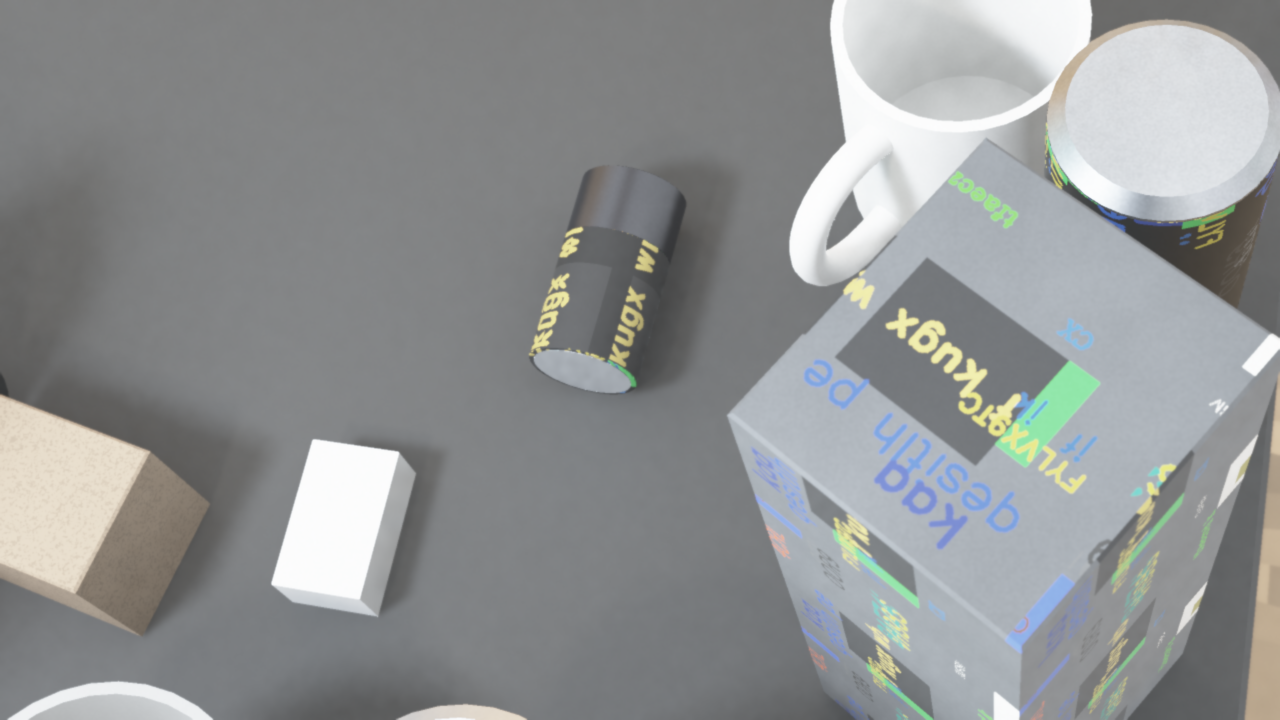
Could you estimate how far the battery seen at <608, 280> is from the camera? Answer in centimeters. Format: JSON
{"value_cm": 56.1}
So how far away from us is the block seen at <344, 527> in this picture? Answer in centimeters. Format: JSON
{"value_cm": 56.0}
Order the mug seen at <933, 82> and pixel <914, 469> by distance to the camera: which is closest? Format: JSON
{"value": "pixel <914, 469>"}
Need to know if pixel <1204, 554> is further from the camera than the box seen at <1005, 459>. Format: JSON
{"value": true}
